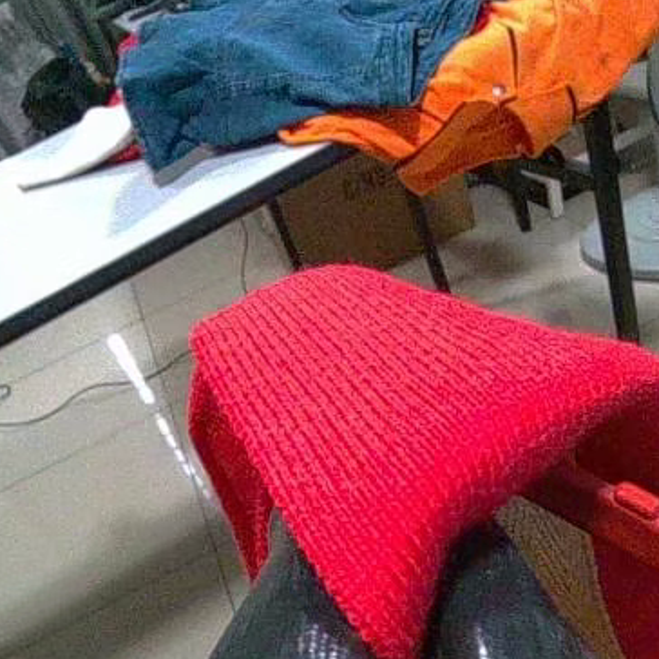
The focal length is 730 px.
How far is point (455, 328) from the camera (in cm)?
8.8
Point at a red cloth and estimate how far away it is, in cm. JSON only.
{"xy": [381, 410], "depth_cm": 7.4}
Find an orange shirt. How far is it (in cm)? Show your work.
Pixel: (554, 47)
Edges: (471, 36), (542, 149)
Span in pixels = sqrt((542 - 471)^2 + (149 - 36)^2) = 133 px
True span ≈ 13.1 cm
Distance = focal length * true span / span in pixels = 730 * 13.1 / 133 = 71.9 cm
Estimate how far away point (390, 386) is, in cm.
7.8
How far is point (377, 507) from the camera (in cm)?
6.4
